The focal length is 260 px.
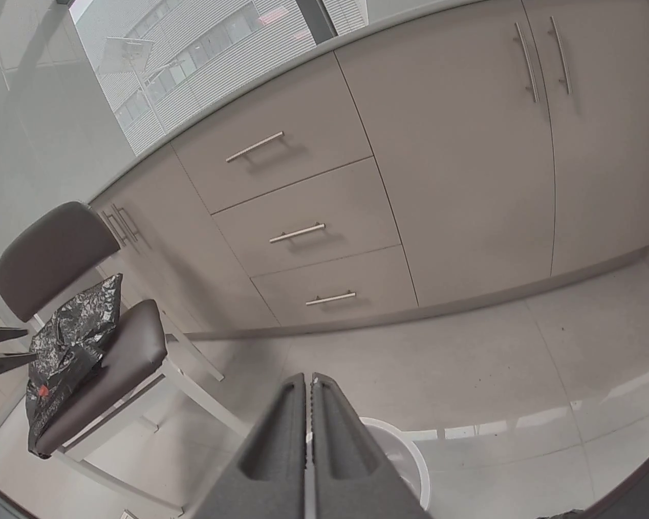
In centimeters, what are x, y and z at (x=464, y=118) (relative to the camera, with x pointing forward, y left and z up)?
(42.2, -26.7, 25.5)

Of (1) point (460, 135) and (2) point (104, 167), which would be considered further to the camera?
(2) point (104, 167)

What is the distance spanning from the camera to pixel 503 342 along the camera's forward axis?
0.64 metres

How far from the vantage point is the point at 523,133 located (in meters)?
0.41

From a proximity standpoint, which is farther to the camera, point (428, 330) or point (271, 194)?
point (428, 330)

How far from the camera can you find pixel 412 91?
414 mm

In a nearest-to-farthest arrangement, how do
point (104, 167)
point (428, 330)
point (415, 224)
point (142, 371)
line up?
point (142, 371) < point (415, 224) < point (428, 330) < point (104, 167)

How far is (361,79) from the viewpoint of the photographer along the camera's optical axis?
41.6cm

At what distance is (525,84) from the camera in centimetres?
35.6

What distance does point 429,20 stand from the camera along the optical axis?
1.088 ft

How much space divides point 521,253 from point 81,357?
0.97 meters

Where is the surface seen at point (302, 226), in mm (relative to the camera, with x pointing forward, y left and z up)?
(635, 52, 78)

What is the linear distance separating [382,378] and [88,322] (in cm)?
77.5

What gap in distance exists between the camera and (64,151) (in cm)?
83.2

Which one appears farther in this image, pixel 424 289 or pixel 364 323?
pixel 364 323

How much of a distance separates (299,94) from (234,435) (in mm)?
924

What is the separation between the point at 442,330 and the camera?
759mm

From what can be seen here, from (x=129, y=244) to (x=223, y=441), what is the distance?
28.91 inches

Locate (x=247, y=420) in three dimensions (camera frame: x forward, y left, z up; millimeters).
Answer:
(740, 231, -506)

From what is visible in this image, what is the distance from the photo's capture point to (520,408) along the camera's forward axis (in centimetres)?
48.8

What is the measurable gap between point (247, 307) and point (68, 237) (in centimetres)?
59.0

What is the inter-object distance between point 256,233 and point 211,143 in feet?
0.83

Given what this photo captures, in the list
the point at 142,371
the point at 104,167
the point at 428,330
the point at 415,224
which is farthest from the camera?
the point at 104,167
